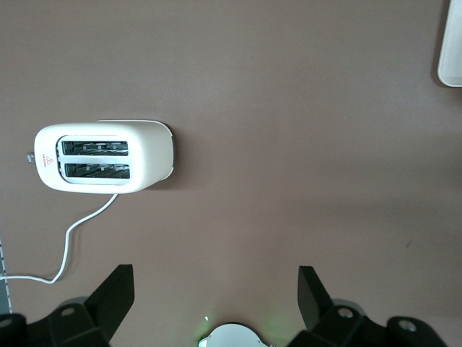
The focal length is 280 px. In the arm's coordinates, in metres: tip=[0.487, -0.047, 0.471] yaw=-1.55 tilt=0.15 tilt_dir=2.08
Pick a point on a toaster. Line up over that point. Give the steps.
Toaster: pixel (104, 157)
Going straight down, the gripper lands at: (255, 171)
Offset right in the image ≈ -0.269 m
Offset up in the image ≈ 0.048 m
Image right, in the arm's axes = (cos(yaw), sin(yaw)) = (cos(-1.55), sin(-1.55)) = (0.021, -1.000)
Image up, in the arm's axes = (-sin(yaw), cos(yaw)) = (1.000, 0.021)
Move = offset right × image right + offset up × image up = -0.269 × (0.021, -1.000) + 0.048 × (1.000, 0.021) = (0.042, 0.270) m
Goal = tip + move = (0.487, -0.047) + (0.042, 0.270) = (0.529, 0.223) m
Distance to move = √(0.042² + 0.270²) = 0.273 m
Lined up to begin with (within 0.02 m)? 0.273 ≥ 0.02, so no
